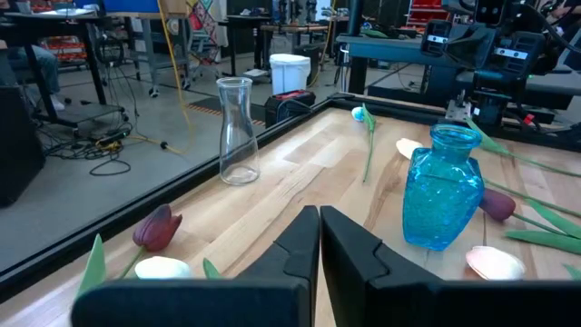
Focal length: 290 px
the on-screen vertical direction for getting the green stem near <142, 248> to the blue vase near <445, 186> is up
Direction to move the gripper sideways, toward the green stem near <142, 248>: left.
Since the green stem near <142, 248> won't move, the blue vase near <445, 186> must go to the left in the image to meet it.
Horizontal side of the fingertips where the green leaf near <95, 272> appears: left
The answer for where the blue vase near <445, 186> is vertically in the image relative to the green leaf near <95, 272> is up.
